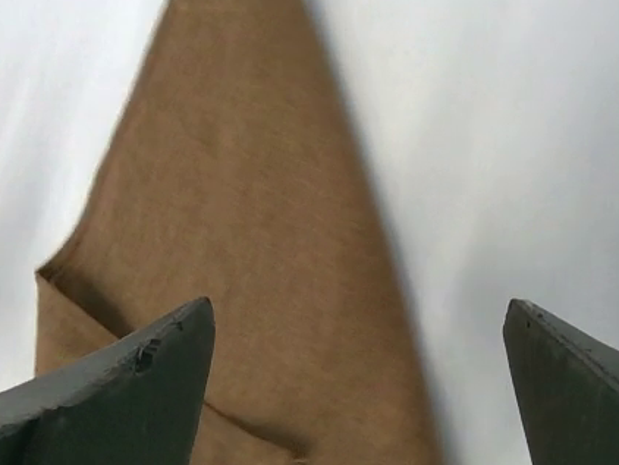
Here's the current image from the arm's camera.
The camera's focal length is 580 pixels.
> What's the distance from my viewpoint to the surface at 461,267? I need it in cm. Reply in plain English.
From where the picture was taken, the surface at 461,267 is about 21.2 centimetres away.
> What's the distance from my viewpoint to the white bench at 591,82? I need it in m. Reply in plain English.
The white bench at 591,82 is at a depth of 0.195 metres.
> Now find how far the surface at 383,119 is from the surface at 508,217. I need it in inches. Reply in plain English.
distance from the surface at 508,217 to the surface at 383,119 is roughly 2.9 inches
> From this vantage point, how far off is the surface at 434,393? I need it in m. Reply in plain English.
Measured from the camera, the surface at 434,393 is 0.207 metres away.
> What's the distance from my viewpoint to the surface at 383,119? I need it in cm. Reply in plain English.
The depth of the surface at 383,119 is 24.9 centimetres.
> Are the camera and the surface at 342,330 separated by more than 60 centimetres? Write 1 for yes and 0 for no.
0
